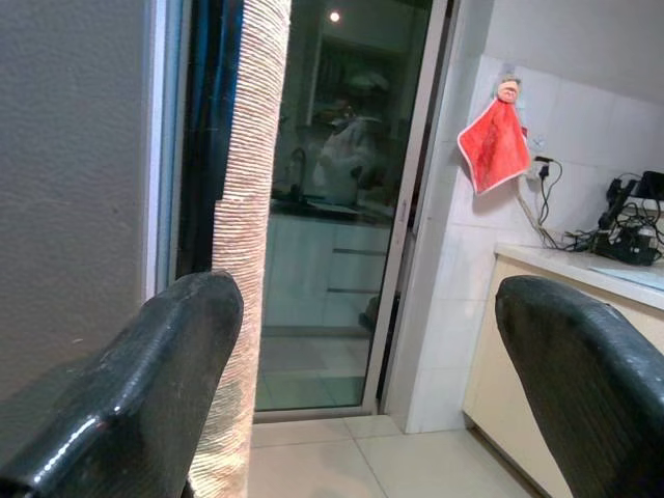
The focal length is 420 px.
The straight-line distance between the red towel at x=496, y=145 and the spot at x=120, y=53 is 1.21 m.
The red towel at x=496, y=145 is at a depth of 1.19 m.
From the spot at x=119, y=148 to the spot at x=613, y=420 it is 0.14 m.
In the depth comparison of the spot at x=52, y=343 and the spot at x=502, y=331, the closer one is the spot at x=502, y=331.
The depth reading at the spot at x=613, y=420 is 0.06 m.
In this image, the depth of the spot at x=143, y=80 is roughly 0.13 m.
